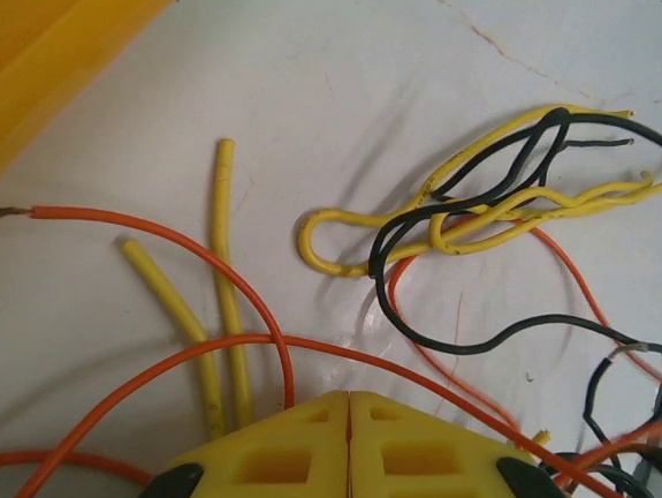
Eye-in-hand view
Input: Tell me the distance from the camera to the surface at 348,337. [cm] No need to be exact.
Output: 10 centimetres
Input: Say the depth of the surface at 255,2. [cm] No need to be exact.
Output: 10 centimetres
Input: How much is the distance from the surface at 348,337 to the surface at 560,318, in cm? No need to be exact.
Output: 7 centimetres
